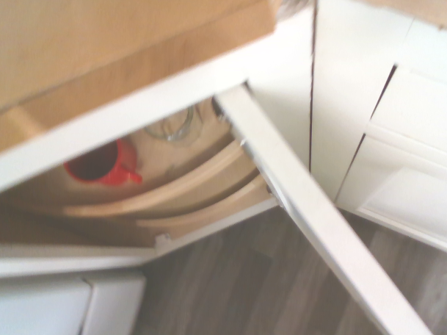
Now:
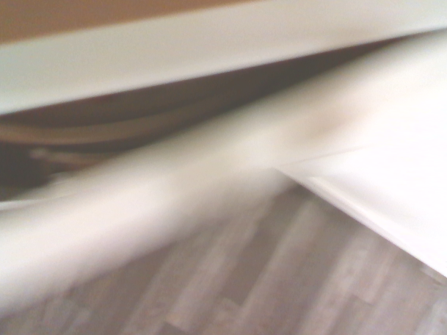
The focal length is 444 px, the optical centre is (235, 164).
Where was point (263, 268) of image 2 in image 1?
[347, 300]
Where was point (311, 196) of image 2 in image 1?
[380, 228]
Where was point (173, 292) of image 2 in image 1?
[268, 327]
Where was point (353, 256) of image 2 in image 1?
[439, 280]
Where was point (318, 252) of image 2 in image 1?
[400, 280]
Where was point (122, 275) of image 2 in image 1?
[224, 314]
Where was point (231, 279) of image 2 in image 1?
[318, 312]
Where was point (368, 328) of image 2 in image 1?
out of view
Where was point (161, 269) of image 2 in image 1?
[255, 308]
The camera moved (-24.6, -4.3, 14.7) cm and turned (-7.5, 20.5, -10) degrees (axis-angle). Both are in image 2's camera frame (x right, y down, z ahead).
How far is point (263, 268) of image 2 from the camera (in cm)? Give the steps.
In image 1: (347, 300)
Lens distortion: small
Corrected for the turn = (347, 300) rotated by (7.5, -20.5, 10) degrees = (166, 239)
Disparity in x = 166 - 263 = -97 px
Pixels from centre = 166 - 235 = -69 px
Depth = (focal length × move right - pixels from centre × move ahead) / disparity = (444 × (-24.6) - (-69) × 14.7) / (-97) = (-10922.4 - (-1014.3)) / (-97) = -9908.1 / (-97) = 102.1 cm
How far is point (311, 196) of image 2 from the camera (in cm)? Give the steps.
In image 1: (380, 228)
Lens distortion: small
Corrected for the turn = (380, 228) rotated by (7.5, -20.5, 10) degrees = (209, 177)
Disparity in x = 209 - 311 = -102 px
Pixels from centre = 209 - 235 = -26 px
Depth = (focal length × move right - pixels from centre × move ahead) / disparity = (444 × (-24.6) - (-26) × 14.7) / (-102) = (-10922.4 - (-382.2)) / (-102) = -10540.2 / (-102) = 103.3 cm
